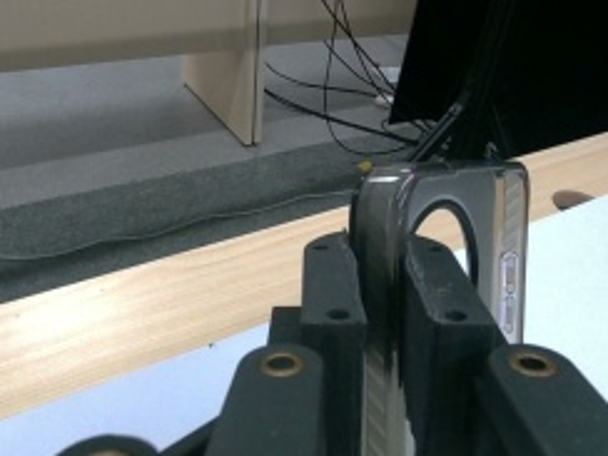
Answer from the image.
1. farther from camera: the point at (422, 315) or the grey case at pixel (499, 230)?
grey case at pixel (499, 230)
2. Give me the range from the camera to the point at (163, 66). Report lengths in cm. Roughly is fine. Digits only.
226
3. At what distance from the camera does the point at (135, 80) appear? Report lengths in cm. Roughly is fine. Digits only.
212
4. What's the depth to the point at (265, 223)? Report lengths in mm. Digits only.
1483
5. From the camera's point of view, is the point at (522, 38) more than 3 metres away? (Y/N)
N.
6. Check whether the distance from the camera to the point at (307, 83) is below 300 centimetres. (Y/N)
Y.
